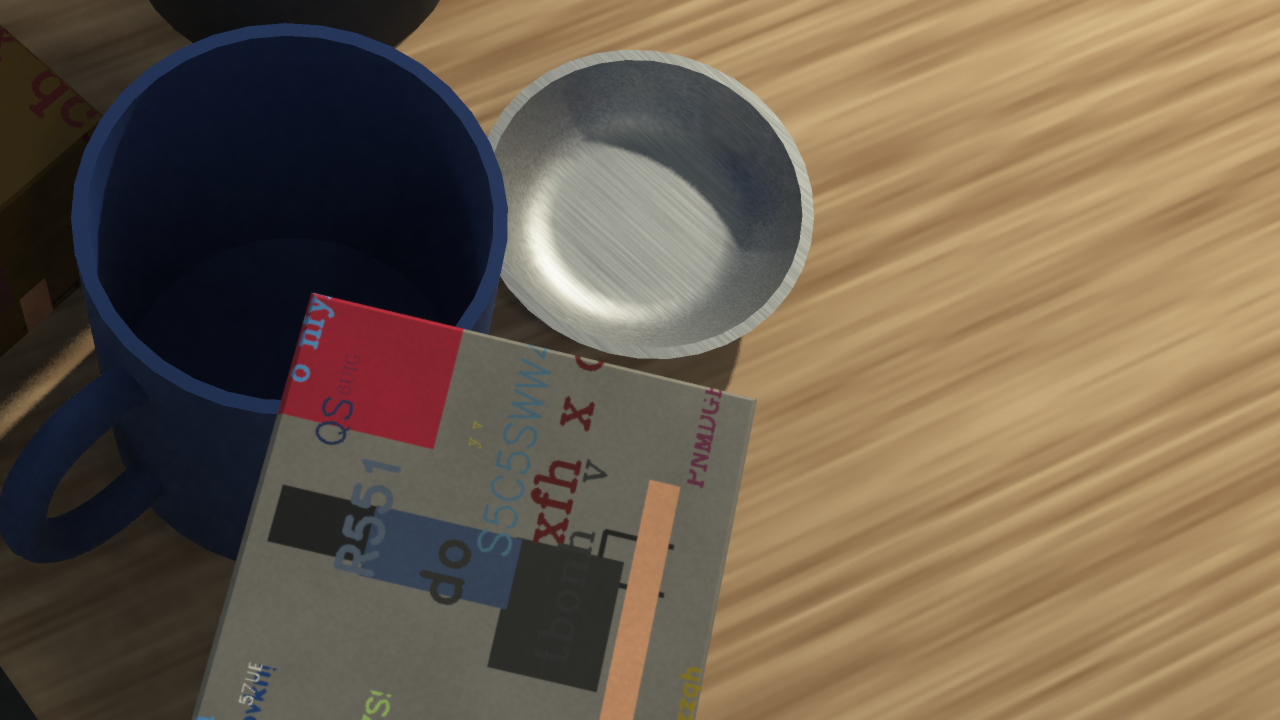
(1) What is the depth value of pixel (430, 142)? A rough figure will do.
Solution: 20 in
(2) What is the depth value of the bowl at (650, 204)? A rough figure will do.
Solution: 23 in
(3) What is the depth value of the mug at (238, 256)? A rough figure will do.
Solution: 23 in
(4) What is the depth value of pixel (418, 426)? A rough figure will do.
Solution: 13 in
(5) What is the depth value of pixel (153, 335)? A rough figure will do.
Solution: 22 in
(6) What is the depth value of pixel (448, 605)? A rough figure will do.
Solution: 13 in
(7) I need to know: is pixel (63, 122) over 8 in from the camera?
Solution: Yes
